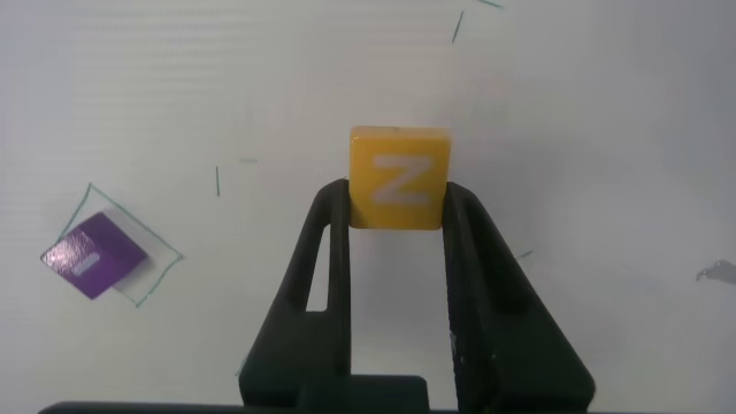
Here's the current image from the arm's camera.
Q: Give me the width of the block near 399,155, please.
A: Approximately 1.2 inches.
